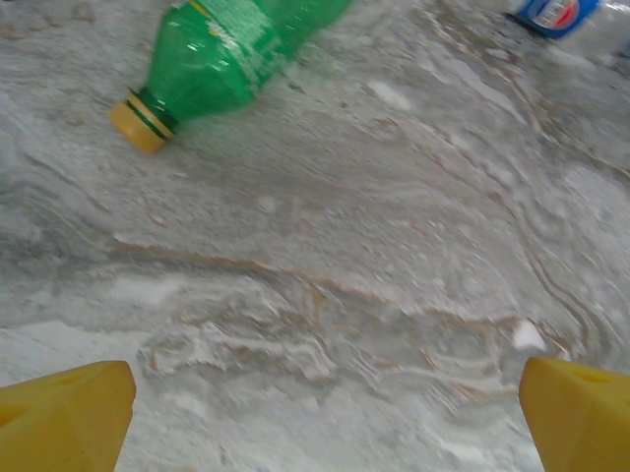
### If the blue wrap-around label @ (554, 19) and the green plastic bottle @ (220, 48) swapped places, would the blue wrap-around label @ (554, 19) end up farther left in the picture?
Yes.

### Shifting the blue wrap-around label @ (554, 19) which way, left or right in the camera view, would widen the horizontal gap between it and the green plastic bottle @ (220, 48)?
Right.

